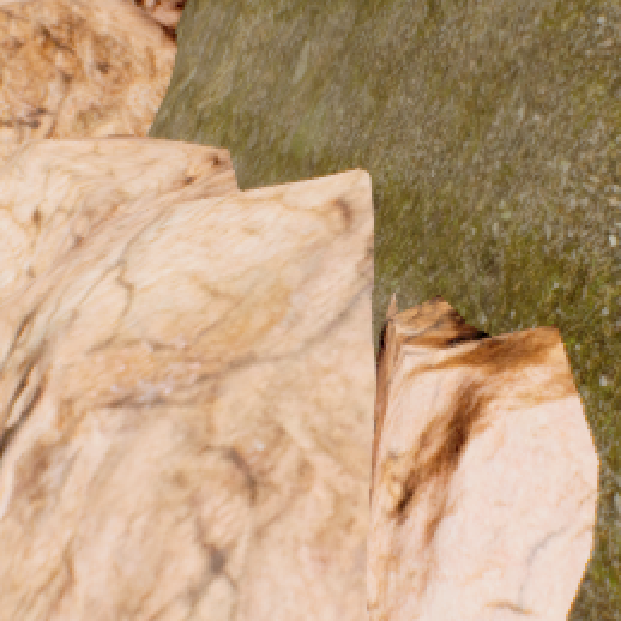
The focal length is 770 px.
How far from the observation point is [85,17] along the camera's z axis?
27487 millimetres

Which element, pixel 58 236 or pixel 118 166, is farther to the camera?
pixel 118 166

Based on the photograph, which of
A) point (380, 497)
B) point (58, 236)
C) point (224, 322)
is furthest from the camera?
point (58, 236)

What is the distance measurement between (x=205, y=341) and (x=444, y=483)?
4.30m

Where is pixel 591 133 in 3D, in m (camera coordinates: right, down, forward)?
(1.99, -1.26, 5.14)

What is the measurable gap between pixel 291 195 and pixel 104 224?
4023 mm

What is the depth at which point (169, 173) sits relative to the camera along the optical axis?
1631cm

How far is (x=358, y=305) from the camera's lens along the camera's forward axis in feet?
26.3

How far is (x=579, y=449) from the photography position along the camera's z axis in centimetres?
435

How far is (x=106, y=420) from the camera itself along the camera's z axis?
28.1 ft

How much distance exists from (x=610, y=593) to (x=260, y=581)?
11.1ft

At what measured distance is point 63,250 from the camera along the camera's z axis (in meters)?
15.2

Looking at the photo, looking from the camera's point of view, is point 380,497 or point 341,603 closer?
point 380,497

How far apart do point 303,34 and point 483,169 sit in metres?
9.26

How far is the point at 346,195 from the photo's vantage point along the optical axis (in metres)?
9.11

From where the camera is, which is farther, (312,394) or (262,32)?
(262,32)

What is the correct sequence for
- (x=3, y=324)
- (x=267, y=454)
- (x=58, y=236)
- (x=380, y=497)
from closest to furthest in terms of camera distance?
(x=380, y=497) < (x=267, y=454) < (x=3, y=324) < (x=58, y=236)

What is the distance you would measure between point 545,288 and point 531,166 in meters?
1.14

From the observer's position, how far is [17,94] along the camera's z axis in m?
25.1

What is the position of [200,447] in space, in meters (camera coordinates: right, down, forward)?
(-1.01, 1.29, 7.76)

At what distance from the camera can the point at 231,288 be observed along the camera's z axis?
9018mm

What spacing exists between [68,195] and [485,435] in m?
13.0

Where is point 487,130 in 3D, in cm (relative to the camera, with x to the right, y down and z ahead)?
(160, -161, 660)
